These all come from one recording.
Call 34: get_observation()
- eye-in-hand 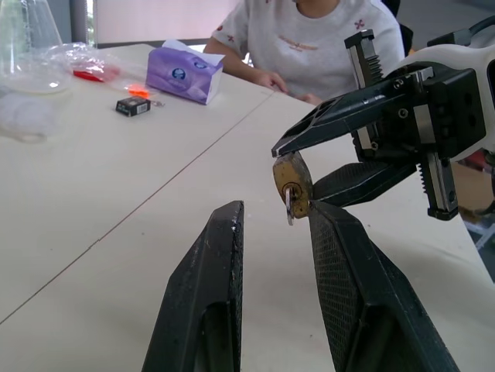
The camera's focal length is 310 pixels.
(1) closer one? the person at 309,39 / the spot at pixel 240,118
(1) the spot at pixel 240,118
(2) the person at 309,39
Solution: (1)
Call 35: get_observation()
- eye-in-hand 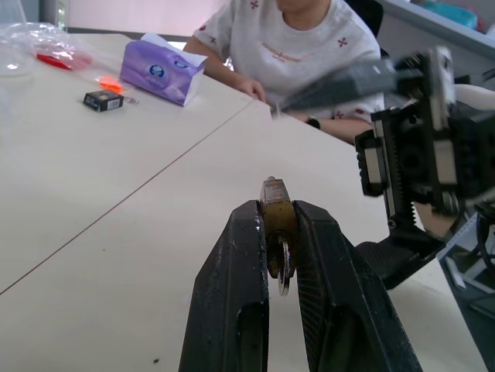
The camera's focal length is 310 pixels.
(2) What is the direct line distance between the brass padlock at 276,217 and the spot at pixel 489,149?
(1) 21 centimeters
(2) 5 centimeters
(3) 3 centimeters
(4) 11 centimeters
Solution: (4)
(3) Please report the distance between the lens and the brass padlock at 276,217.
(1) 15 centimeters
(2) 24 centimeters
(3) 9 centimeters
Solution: (3)
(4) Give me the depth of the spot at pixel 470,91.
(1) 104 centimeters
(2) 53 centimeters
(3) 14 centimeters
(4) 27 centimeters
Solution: (3)
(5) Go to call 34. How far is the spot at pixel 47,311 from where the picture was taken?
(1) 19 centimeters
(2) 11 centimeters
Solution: (1)
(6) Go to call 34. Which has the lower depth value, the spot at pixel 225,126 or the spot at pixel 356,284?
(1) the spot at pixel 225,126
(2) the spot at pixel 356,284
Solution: (2)
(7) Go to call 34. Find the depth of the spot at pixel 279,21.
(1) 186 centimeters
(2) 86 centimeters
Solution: (2)
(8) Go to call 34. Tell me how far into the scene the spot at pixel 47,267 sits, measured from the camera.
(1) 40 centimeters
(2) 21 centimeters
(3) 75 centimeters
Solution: (2)
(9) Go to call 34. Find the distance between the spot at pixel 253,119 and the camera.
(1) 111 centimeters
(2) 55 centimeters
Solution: (2)
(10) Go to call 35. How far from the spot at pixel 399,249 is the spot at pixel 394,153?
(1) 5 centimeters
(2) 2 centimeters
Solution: (1)
